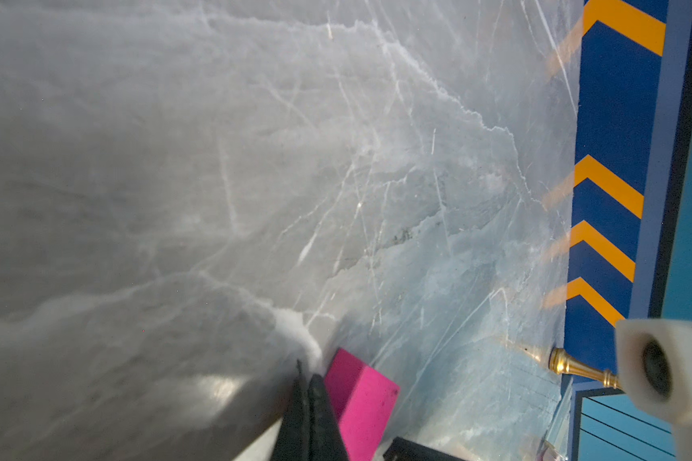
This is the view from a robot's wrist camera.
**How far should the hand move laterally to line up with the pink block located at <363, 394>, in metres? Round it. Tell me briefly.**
0.02 m to the right, more or less.

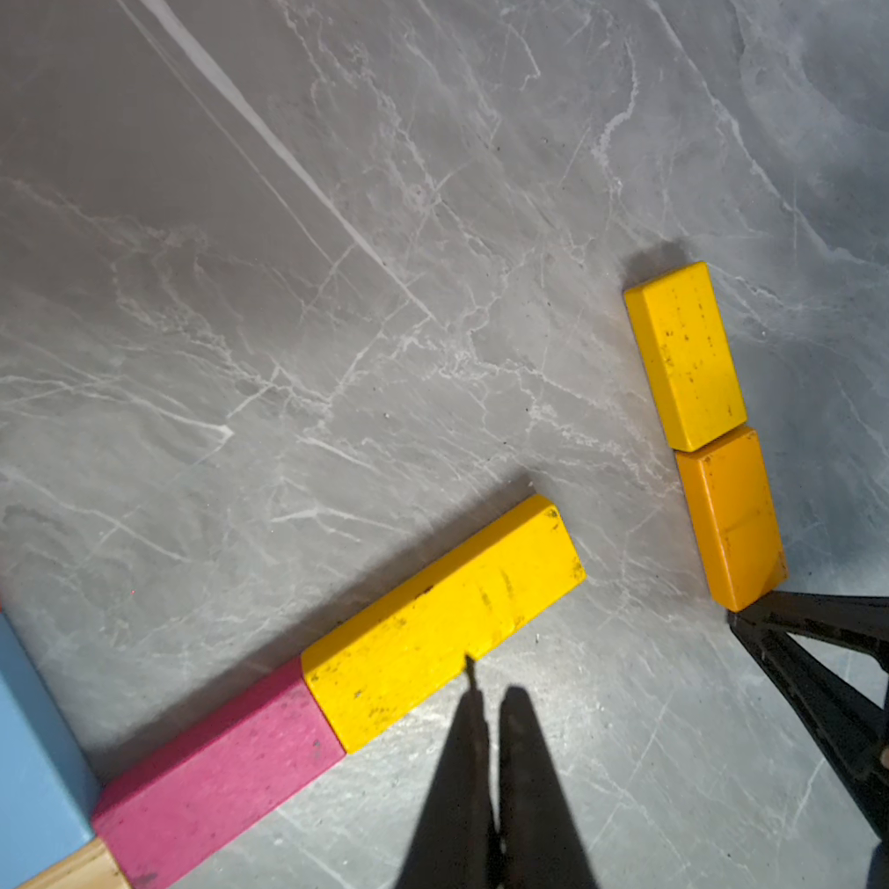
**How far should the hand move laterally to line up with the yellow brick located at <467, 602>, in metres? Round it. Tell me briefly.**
0.01 m to the left, more or less.

